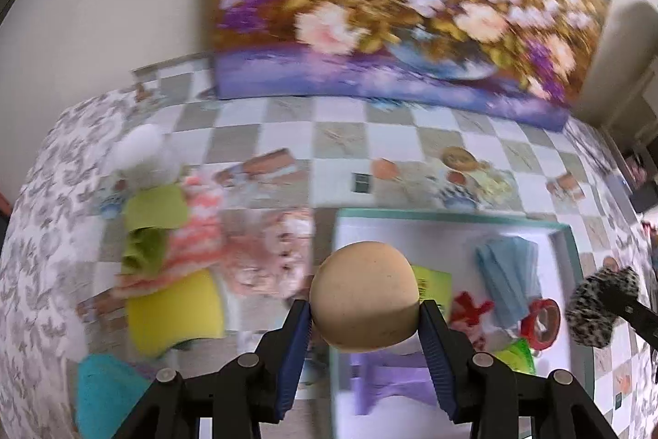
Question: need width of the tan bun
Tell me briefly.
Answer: The tan bun is approximately 4.5 cm in width.

